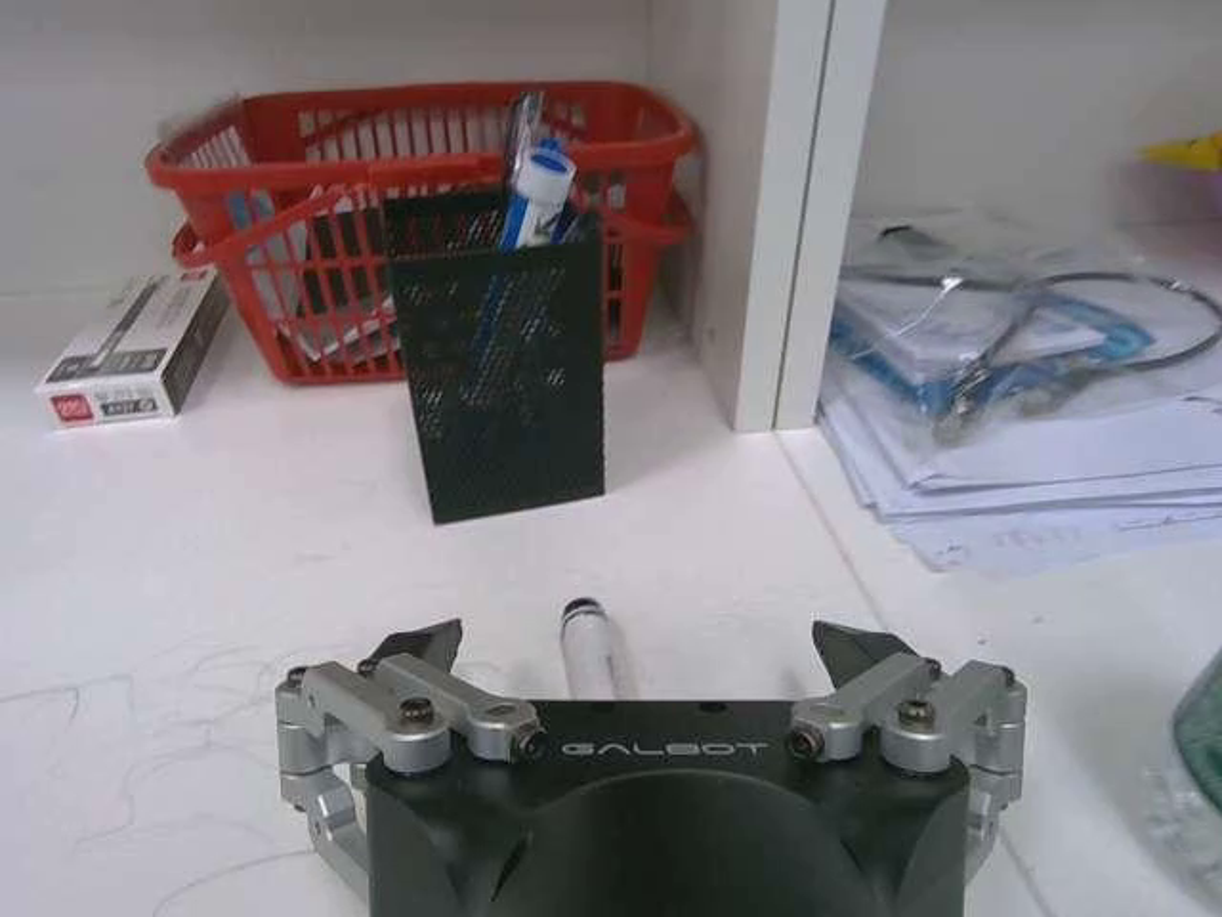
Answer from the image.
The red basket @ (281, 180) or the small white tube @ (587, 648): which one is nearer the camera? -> the small white tube
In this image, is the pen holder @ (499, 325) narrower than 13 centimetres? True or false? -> true
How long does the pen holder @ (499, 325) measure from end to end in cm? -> ~12.9 centimetres
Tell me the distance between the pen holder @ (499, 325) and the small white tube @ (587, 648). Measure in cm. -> ~11.3 centimetres
